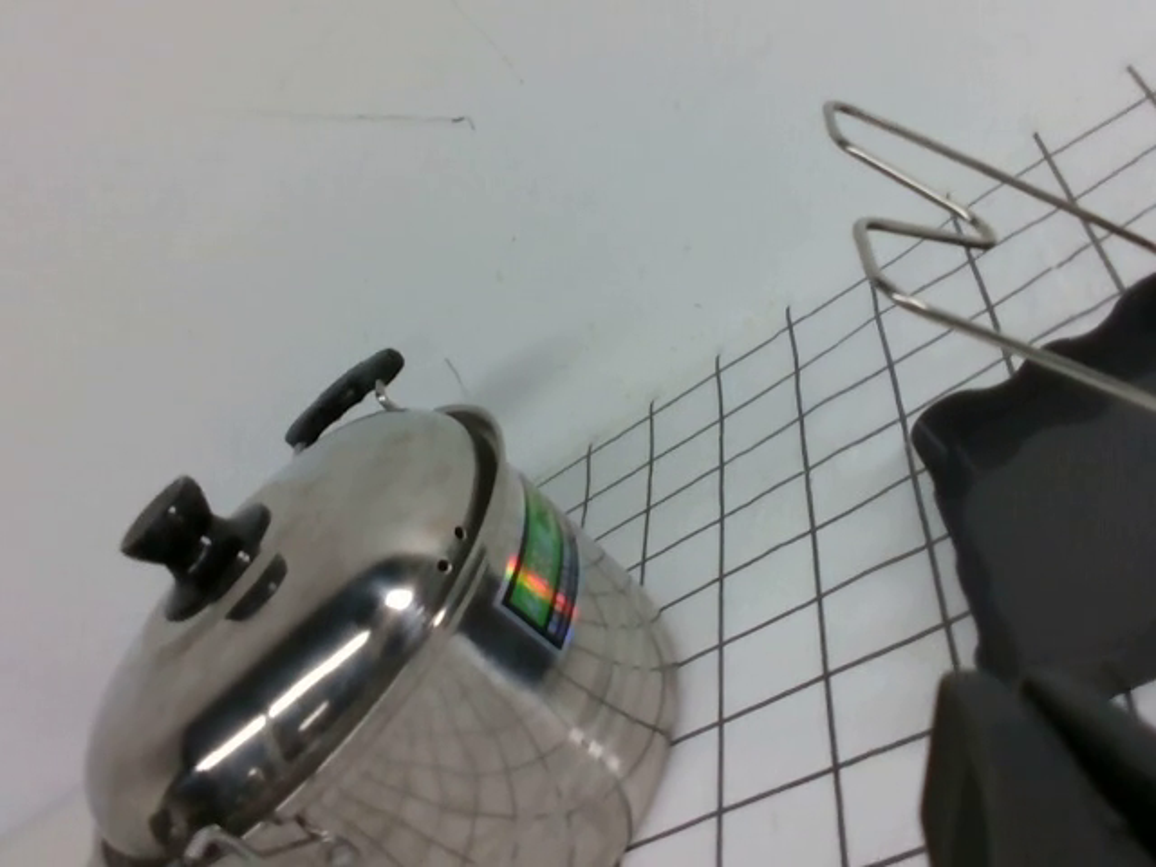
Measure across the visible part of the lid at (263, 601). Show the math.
True size ≈ 18.9 cm
Edges: (91, 808), (421, 412)
Size in pixels = √((421 − 91)² + (808 − 412)²) = 515 px
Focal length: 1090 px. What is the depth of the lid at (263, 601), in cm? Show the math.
Distance = focal length × true size / size in pixels = 1090 × 18.9 / 515 = 40.0 cm
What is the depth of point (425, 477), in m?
0.40
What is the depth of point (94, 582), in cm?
76.0
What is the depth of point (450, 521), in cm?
38.4
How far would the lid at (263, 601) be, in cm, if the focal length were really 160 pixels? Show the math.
Distance = focal length × true size / size in pixels = 160 × 18.9 / 515 = 5.9 cm
